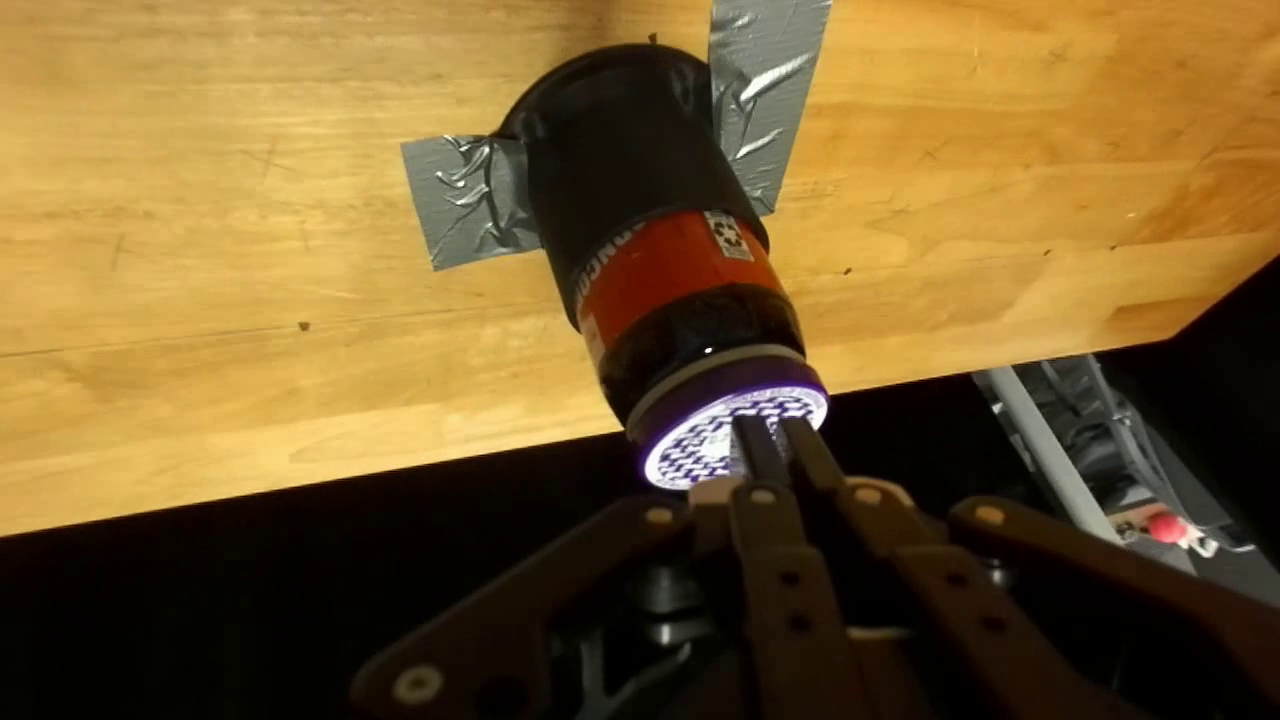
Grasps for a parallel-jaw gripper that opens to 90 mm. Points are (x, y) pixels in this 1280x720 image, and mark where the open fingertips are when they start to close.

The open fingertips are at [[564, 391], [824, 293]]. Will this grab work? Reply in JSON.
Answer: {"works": true}

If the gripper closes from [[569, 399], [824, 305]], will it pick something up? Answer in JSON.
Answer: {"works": true}

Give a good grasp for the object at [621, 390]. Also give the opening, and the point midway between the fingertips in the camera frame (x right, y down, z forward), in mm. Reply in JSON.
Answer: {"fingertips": [[585, 402], [800, 284]], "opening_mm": 79, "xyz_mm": [14, -6, 234]}

